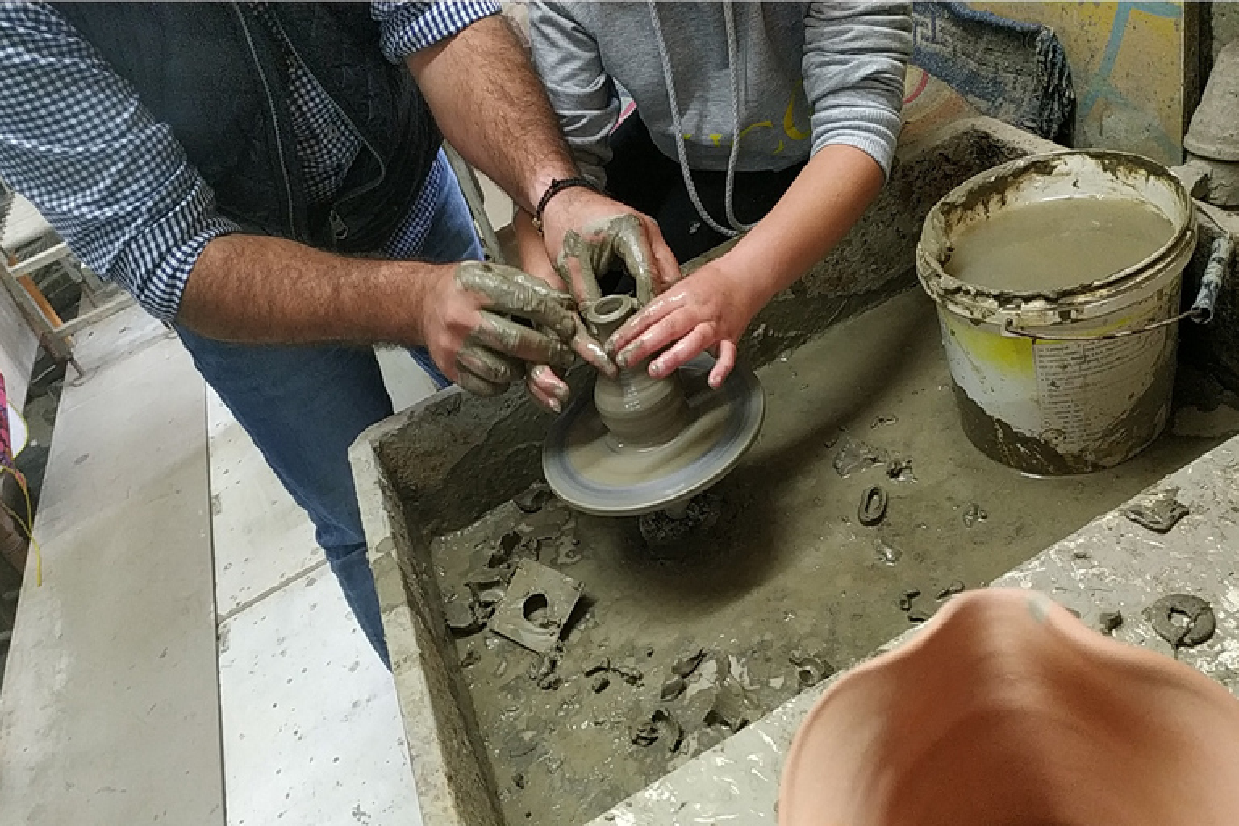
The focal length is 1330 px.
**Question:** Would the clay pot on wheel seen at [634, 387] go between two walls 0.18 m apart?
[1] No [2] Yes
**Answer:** 2

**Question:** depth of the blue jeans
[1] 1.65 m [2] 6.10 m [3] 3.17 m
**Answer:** 1

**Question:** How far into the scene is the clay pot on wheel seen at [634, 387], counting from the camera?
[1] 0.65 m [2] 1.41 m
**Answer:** 2

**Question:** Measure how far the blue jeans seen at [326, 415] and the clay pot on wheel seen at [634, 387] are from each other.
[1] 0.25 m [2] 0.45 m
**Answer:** 2

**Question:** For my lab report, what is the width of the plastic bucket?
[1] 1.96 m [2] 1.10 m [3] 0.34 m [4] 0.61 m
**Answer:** 3

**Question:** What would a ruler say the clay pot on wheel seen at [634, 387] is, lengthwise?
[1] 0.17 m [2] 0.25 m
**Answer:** 1

